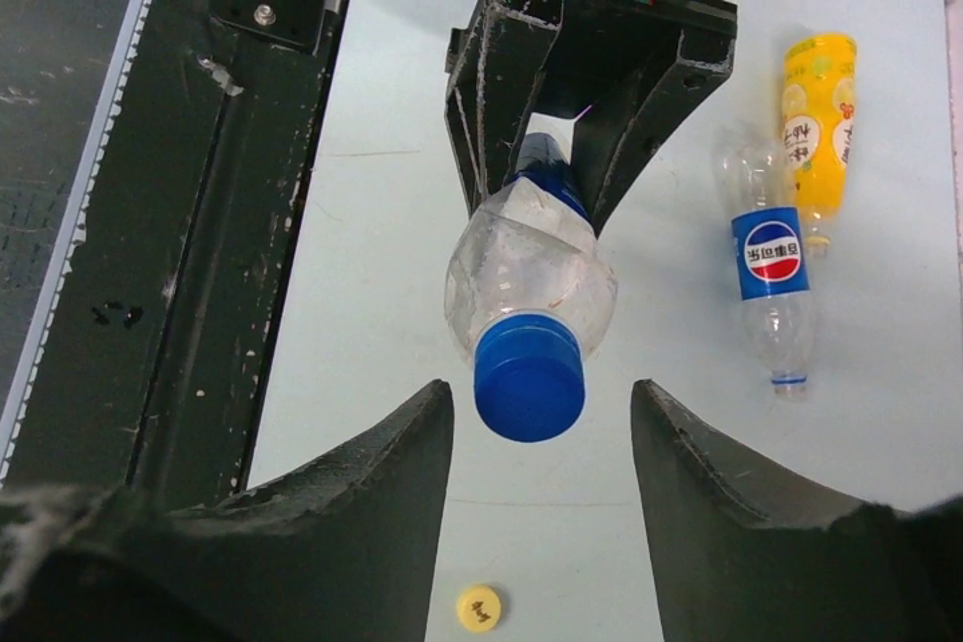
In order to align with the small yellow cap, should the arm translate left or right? Left
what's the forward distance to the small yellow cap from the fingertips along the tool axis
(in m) 0.019 metres
